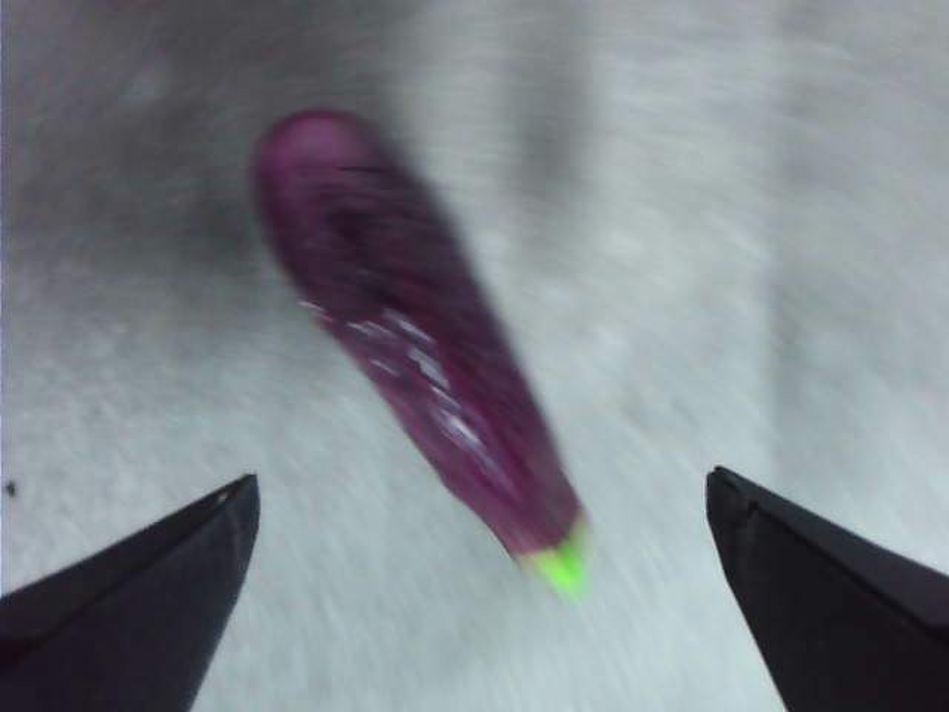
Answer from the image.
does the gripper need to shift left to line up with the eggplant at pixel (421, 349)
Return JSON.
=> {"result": true}
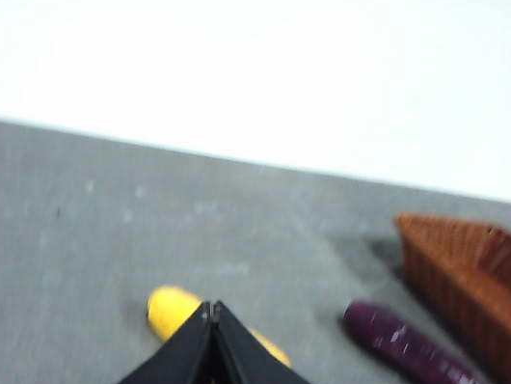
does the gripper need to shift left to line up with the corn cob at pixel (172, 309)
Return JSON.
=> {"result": true}
